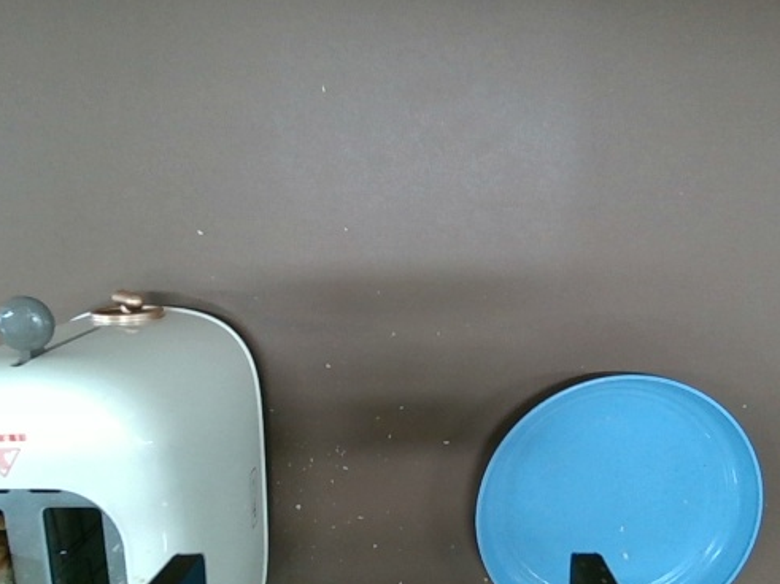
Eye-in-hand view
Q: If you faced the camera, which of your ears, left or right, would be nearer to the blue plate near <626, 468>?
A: left
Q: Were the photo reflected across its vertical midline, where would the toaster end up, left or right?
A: right
